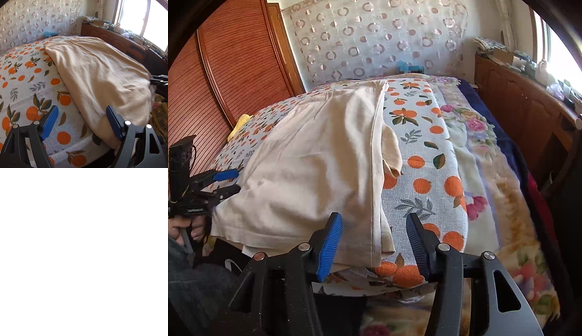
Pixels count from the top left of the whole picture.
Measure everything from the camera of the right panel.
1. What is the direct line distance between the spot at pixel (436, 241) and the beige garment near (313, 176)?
14.3cm
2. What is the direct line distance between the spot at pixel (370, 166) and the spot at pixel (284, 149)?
15.0cm
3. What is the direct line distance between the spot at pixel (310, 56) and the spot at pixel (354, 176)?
240.1cm
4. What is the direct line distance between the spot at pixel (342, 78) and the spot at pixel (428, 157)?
221.4cm
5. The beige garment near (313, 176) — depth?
17.3cm
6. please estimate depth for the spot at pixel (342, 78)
188.3cm
